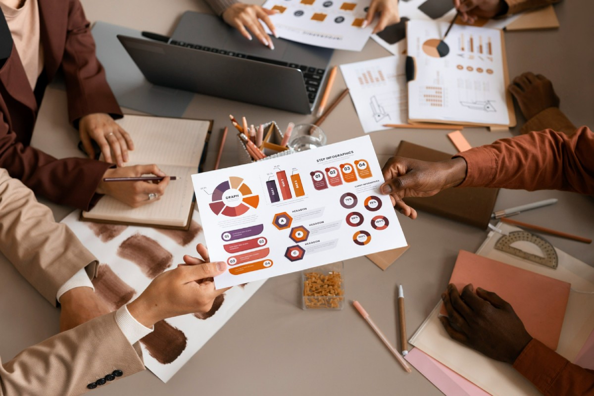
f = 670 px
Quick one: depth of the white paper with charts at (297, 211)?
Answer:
I'd say 94.0 cm.
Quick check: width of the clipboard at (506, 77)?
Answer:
Around 19.8 cm, I'd say.
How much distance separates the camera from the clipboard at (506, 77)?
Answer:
The depth is 123.6 cm.
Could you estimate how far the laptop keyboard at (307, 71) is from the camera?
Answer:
It's about 123.0 cm away.
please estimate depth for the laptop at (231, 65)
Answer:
Maybe 110.2 cm.
